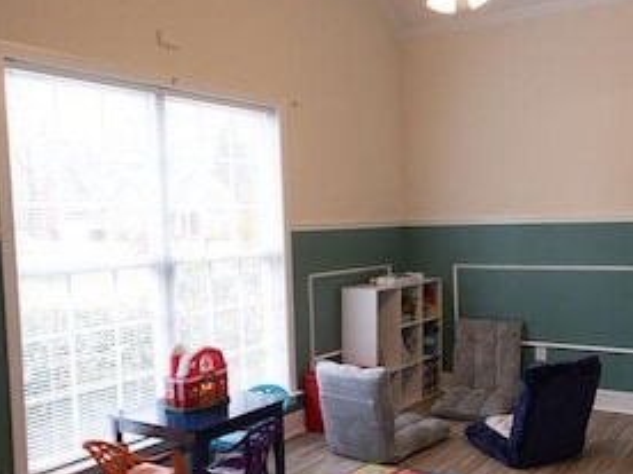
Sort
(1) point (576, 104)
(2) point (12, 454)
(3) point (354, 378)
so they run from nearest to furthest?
(2) point (12, 454)
(3) point (354, 378)
(1) point (576, 104)

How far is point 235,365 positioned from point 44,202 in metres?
1.60

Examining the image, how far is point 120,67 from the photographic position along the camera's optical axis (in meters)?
3.60

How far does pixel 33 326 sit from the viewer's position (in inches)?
131

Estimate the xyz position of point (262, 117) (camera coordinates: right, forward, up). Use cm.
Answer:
(-32, 451, 80)

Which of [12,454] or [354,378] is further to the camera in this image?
[354,378]

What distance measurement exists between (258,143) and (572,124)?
2361mm

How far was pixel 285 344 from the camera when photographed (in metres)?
4.56

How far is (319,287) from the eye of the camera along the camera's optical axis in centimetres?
484

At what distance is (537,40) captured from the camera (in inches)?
192

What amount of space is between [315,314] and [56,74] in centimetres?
231

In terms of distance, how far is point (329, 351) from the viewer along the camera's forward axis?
16.1ft

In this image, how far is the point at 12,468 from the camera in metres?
3.22

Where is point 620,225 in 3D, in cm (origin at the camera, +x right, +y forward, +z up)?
(228, 448, 9)

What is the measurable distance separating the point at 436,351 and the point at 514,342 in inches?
29.1

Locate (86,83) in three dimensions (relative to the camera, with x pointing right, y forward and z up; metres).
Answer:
(-1.12, 3.53, 0.77)

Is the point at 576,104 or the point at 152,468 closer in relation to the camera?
the point at 152,468

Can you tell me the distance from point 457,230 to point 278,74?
6.55 feet

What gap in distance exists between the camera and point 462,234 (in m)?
5.38

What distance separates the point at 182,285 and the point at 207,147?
2.80 ft

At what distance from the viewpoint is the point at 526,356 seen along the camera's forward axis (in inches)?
197

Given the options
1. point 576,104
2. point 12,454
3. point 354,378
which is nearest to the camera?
point 12,454

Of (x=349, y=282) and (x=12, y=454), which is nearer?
(x=12, y=454)
